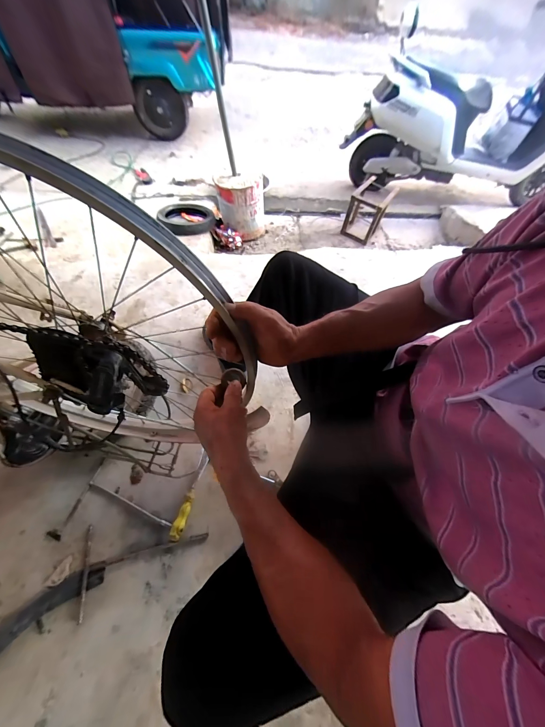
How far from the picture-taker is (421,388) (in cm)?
33.3

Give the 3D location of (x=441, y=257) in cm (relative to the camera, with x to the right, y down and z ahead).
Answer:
(94.5, -59.1, 147.7)

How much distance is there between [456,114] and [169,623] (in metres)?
3.063

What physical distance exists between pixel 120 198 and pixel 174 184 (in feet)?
7.826

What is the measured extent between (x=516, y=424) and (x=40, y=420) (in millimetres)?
849

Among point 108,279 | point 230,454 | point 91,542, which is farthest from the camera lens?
point 108,279

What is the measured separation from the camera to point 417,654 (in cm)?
19.3

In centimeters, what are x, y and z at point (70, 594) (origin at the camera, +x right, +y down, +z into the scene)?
(-47.0, 53.7, 61.4)

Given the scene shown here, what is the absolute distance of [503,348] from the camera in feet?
0.744

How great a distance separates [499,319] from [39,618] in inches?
39.24

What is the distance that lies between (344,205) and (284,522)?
2397mm

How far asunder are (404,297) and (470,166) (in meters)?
2.533

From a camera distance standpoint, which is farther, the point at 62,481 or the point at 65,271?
the point at 65,271

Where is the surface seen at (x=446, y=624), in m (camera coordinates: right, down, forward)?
(0.149, 0.222, 0.225)

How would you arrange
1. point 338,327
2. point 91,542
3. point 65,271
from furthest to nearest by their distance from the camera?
point 65,271 → point 91,542 → point 338,327

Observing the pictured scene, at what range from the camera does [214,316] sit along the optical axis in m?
0.329

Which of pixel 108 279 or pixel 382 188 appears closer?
pixel 108 279

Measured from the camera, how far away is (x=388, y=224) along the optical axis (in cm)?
208.1

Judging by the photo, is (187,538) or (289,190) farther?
(289,190)

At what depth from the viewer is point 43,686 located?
539 millimetres

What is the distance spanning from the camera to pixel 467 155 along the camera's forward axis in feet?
6.495

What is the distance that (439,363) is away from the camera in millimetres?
317

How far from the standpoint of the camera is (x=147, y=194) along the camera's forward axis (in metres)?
2.080
